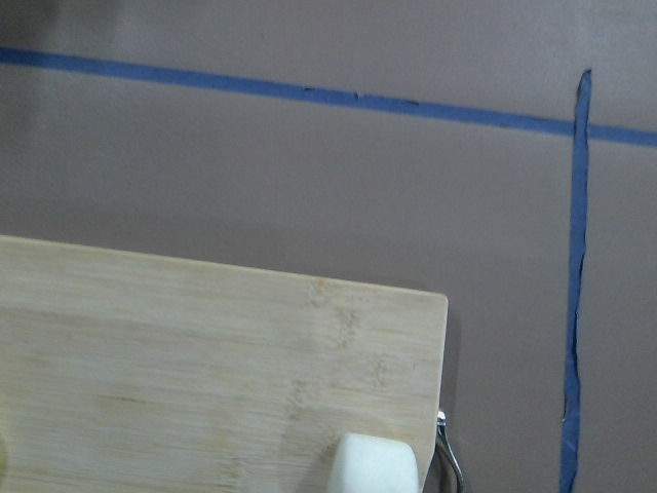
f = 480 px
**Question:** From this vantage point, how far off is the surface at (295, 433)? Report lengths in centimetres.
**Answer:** It's 23.7 centimetres away.

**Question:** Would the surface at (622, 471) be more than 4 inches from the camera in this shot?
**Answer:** yes

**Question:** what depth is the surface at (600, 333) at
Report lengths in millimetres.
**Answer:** Close to 268 millimetres.

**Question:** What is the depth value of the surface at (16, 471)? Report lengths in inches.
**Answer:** About 9.0 inches from the camera.

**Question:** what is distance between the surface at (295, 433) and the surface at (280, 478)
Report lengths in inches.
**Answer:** Roughly 0.9 inches in a straight line.

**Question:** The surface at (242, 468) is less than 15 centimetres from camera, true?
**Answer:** no

